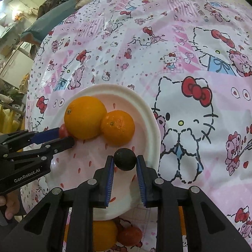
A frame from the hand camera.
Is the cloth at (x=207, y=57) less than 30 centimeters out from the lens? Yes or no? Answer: Yes.
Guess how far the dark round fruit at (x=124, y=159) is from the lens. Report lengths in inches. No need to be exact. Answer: Approx. 4 inches.
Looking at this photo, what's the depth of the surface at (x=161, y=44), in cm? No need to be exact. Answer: Approx. 17 centimeters.
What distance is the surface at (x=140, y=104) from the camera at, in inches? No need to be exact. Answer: Approx. 6 inches.
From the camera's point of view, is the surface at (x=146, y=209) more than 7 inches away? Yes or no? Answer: No.
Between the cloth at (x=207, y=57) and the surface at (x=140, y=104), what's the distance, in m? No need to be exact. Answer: Approx. 0.13 meters.
